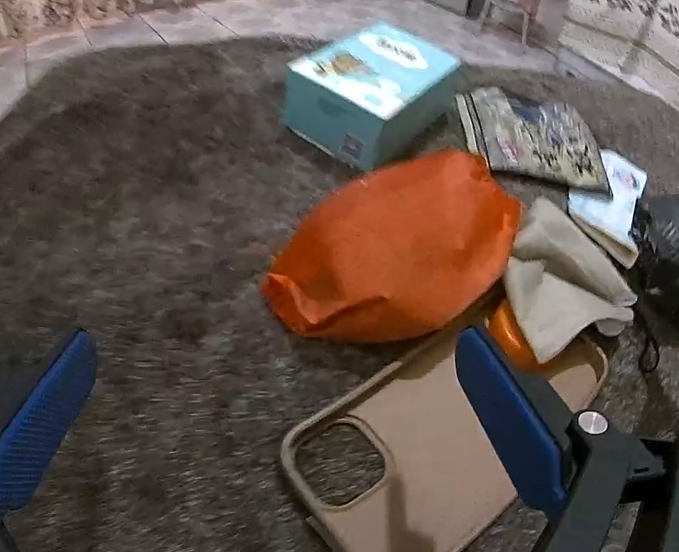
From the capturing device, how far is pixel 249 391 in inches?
6.56

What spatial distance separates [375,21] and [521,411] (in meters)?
2.258

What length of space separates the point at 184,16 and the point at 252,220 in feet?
6.710

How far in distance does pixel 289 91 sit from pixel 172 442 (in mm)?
206

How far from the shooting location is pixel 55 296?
169 millimetres

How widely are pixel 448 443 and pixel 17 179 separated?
267 mm

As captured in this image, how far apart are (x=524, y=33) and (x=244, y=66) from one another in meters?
2.301

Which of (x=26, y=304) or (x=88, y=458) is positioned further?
(x=26, y=304)

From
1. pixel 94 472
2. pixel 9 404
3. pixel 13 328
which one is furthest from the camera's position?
pixel 13 328

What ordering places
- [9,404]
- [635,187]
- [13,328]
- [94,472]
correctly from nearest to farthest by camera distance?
[9,404] < [94,472] < [13,328] < [635,187]

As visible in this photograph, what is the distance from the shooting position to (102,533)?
11.7cm

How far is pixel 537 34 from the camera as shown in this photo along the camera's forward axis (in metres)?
2.129

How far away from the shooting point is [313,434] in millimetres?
159

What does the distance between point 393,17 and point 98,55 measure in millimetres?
2142

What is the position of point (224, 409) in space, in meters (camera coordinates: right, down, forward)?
(-0.042, 0.052, 0.159)

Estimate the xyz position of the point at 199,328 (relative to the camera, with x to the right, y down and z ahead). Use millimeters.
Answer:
(-58, 23, 178)

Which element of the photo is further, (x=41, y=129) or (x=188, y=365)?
(x=41, y=129)

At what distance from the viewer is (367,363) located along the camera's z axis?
7.19 inches

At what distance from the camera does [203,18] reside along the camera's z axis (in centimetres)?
173.5

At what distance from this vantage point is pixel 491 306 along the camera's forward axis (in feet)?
0.669

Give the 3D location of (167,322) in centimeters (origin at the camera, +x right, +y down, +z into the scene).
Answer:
(-7.2, 2.1, 17.6)

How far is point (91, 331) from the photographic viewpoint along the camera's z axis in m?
0.164

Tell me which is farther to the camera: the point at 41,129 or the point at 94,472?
the point at 41,129
